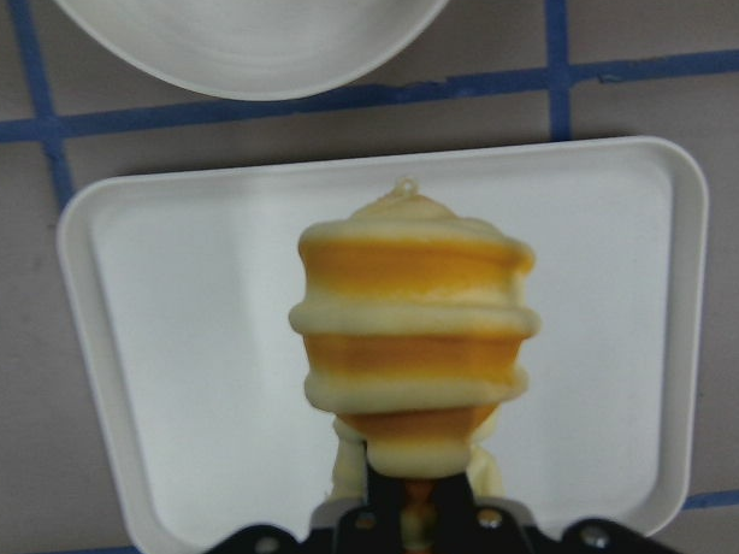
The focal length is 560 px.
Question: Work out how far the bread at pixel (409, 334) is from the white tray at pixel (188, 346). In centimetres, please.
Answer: Approximately 19.8 centimetres.

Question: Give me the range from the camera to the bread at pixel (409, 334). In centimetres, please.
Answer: Approximately 12.4 centimetres.

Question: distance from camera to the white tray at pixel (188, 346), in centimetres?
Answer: Approximately 29.2 centimetres.

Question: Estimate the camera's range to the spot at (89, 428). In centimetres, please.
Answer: Approximately 30.6 centimetres.

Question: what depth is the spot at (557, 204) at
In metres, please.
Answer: Approximately 0.272 metres.

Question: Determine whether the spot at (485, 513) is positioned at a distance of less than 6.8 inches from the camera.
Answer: Yes.

